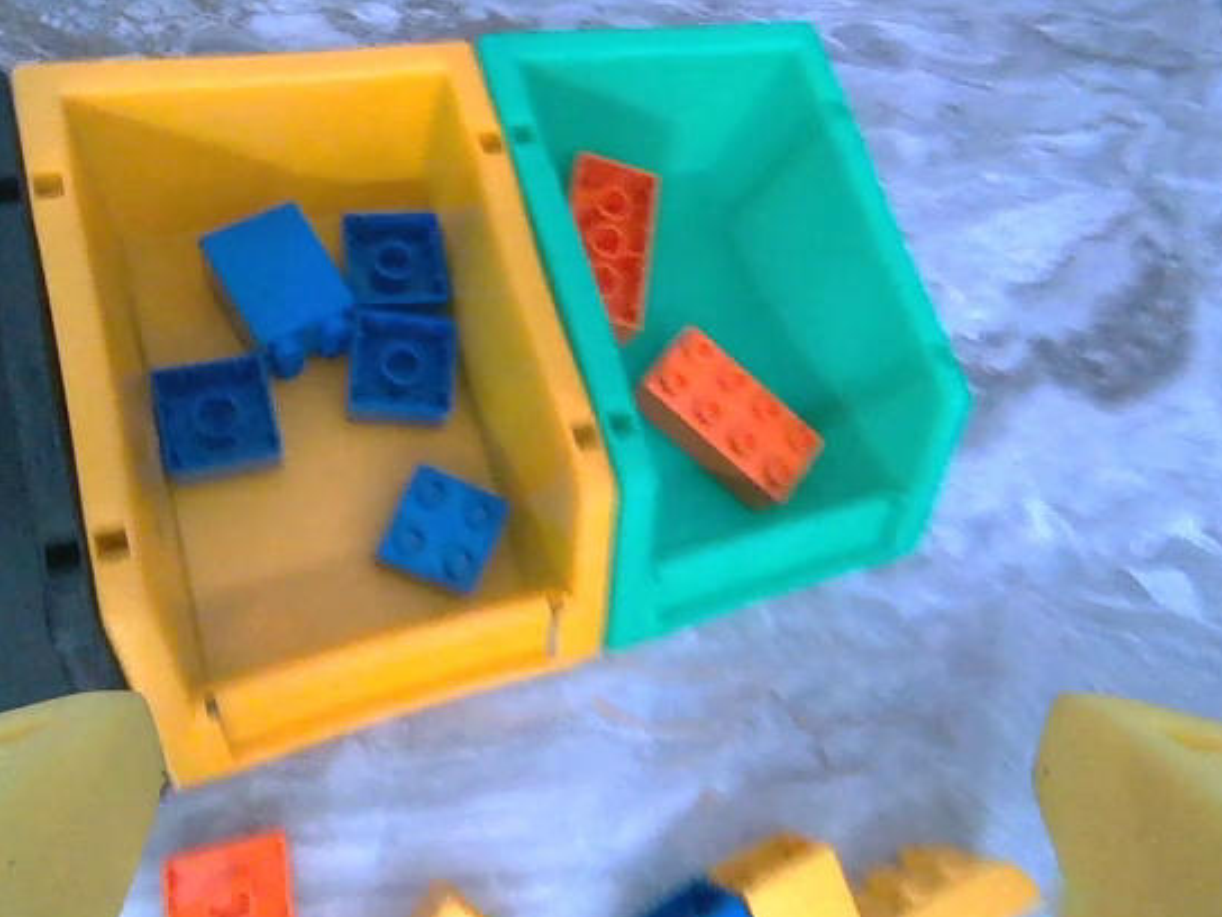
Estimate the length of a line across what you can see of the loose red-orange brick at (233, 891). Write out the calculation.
Physical size: about 3.3 cm
Edges: (162, 891), (293, 891)
Apparent size = 293 - 162 = 131 px
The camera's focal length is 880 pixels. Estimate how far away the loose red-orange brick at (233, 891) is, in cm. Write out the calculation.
Depth = focal length * physical size / apparent size = 880 * 3.3 / 131 = 22.2 cm
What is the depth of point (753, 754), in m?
0.300
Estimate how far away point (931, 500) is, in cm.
29.3
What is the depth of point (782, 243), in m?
0.324
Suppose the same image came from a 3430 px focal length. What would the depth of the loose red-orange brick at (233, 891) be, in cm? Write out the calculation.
Depth = focal length * physical size / apparent size = 3430 * 3.3 / 131 = 86.4 cm
